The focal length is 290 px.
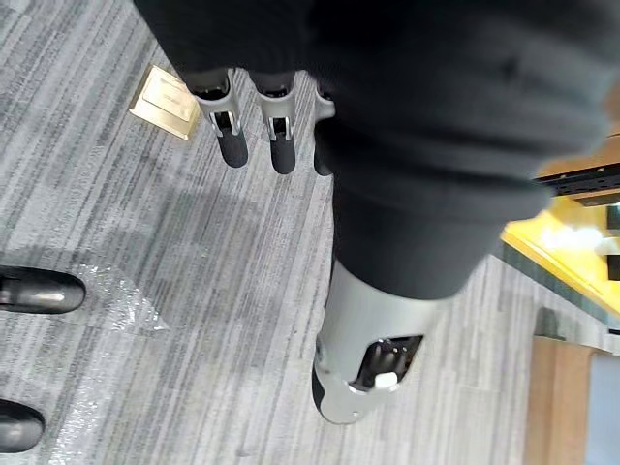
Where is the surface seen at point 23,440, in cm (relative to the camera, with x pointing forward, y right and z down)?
(47.5, -48.7, 33.2)

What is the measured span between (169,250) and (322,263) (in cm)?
33.1

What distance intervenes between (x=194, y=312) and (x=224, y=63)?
1.863ft

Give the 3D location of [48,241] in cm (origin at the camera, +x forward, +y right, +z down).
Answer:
(47.6, -43.4, 0.1)

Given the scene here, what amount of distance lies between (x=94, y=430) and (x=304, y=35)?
2.238 feet

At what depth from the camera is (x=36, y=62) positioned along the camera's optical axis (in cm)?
48.4

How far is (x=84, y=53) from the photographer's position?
0.516 meters

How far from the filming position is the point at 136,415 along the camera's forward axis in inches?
20.63

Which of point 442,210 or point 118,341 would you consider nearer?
point 442,210

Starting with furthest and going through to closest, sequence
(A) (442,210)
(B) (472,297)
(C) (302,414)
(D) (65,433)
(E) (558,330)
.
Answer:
1. (E) (558,330)
2. (B) (472,297)
3. (C) (302,414)
4. (D) (65,433)
5. (A) (442,210)

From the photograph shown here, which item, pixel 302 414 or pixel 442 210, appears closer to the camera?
pixel 442 210

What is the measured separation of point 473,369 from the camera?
102.3 centimetres

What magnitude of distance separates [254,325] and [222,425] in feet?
0.648

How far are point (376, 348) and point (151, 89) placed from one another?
66.2 cm

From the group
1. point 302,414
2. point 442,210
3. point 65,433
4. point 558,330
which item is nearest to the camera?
point 442,210

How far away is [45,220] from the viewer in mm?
472

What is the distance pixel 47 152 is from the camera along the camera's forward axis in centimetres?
48.2

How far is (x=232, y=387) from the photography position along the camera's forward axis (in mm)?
588

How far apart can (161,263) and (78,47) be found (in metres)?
0.402

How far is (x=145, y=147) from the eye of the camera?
54.9cm

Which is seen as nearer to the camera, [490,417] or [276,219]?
[276,219]

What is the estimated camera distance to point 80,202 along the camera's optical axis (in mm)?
500

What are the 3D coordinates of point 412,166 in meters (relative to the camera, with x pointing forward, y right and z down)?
(0.062, 0.020, -0.016)
